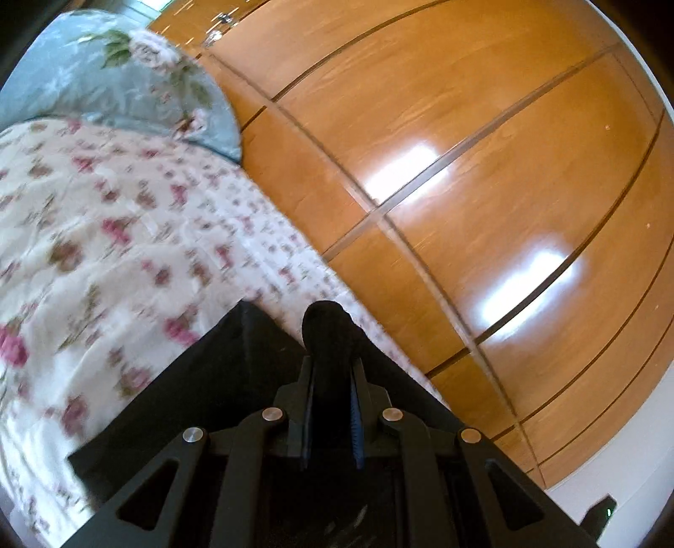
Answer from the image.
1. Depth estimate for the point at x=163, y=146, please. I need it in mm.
274 millimeters
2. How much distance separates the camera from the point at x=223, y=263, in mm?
252 millimeters
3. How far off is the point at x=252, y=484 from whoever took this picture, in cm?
4.5 centimeters
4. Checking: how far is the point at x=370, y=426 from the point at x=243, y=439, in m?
0.037 meters
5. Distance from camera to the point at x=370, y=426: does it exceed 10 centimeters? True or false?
False
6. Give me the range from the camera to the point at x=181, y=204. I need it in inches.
9.6 inches
